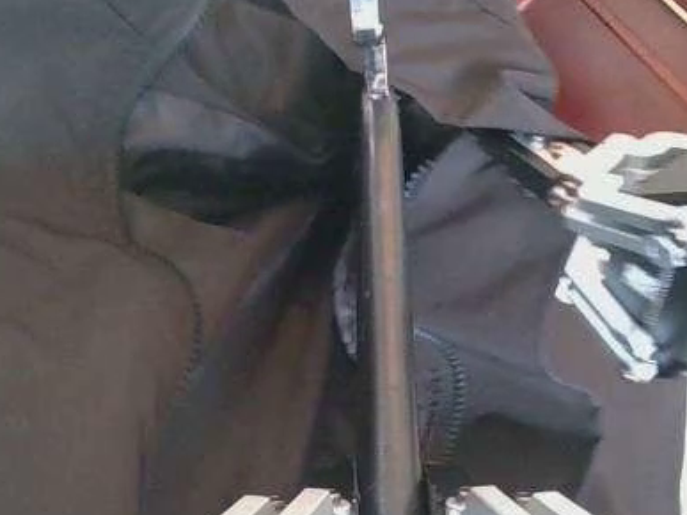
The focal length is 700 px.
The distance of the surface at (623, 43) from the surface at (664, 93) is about 0.2 m.
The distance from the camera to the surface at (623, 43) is 2.0 m.
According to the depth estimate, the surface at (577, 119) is 2.0 m from the camera.
